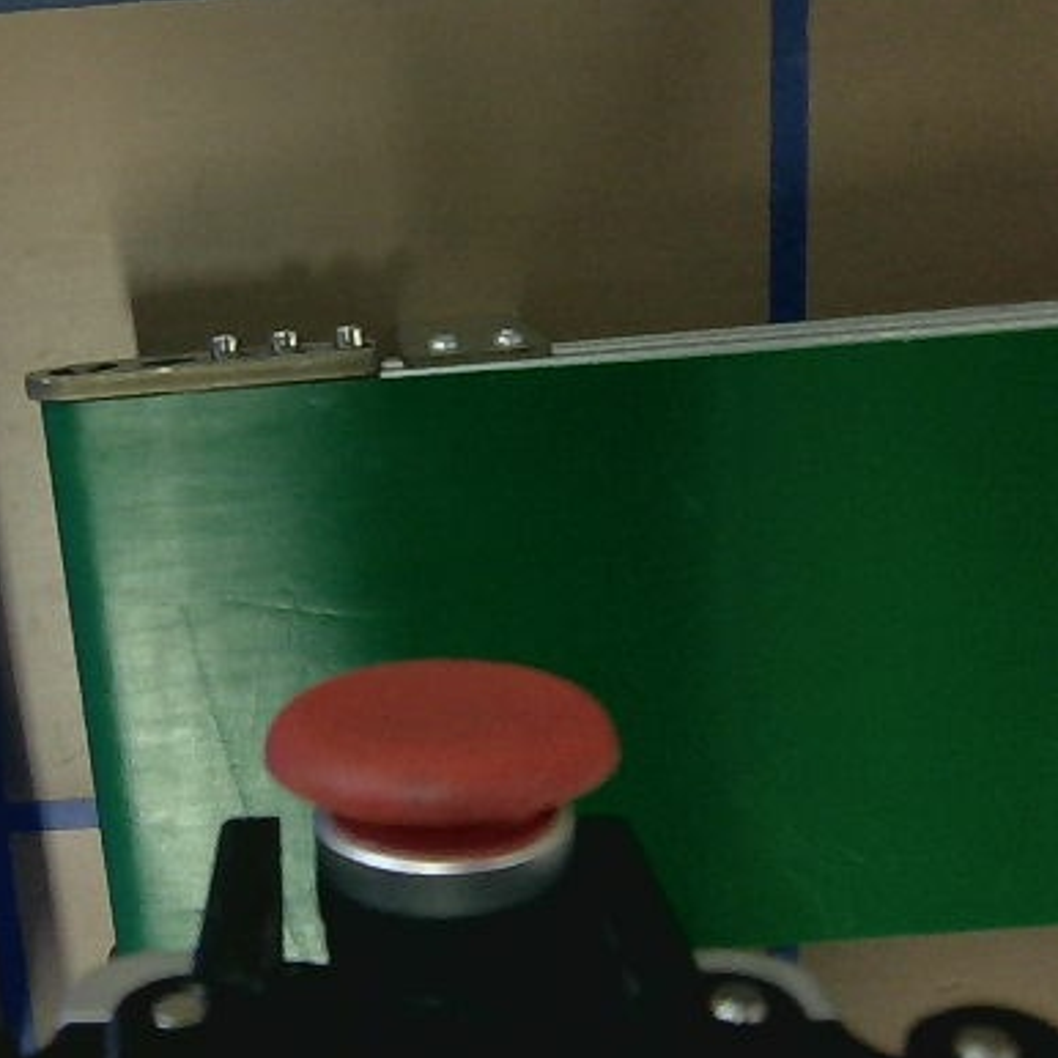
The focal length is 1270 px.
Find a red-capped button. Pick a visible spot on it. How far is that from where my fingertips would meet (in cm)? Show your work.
Where the fingertips would meet: pixel (442, 891), depth ≈ 16.0 cm
Red-capped button: pixel (426, 744), depth ≈ 14.5 cm
Forward = object depth - fingertip depth = 14.5 - 16.0 = -1.5 cm
Right of the fingertips ≈ -0.3 cm
Down from the fingertips ≈ -2.2 cm
Straight-line distance = √(forward² + right² + down²) = √((-1.5)² + (-0.3)² + (-2.2)²) = 2.7 cm
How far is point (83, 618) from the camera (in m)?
0.30
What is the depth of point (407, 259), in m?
0.35
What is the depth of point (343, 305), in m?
0.35
